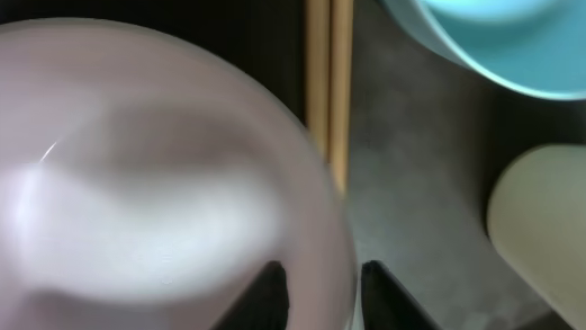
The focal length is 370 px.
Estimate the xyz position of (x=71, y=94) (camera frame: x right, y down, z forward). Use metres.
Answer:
(-0.064, -0.021, 0.109)

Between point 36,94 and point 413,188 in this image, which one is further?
point 413,188

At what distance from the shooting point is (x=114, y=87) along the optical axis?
0.362ft

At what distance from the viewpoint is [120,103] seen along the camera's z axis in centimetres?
11.4

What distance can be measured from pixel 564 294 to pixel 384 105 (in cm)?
8.8

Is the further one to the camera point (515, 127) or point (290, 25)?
point (515, 127)

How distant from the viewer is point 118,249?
0.128 m

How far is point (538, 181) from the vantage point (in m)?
0.129

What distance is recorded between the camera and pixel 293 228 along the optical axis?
4.87 inches

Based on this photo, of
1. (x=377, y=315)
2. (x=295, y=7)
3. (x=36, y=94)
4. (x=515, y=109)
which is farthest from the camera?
(x=515, y=109)

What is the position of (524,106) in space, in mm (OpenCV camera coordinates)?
(99, -25, 148)

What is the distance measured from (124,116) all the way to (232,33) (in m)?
0.045

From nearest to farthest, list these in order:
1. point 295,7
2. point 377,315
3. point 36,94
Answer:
point 377,315 → point 36,94 → point 295,7

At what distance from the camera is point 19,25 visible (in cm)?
11.9

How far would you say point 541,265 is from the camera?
12.1 cm

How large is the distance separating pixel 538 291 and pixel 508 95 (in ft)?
0.256

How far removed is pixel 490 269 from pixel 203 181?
0.447 ft

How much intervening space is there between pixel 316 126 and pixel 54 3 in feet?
0.308

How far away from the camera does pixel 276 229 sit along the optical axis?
0.412ft

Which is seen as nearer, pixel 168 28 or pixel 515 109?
pixel 168 28

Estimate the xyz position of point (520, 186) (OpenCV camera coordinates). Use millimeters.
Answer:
(89, 8, 137)

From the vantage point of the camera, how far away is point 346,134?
139 mm

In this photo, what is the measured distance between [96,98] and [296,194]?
67 millimetres
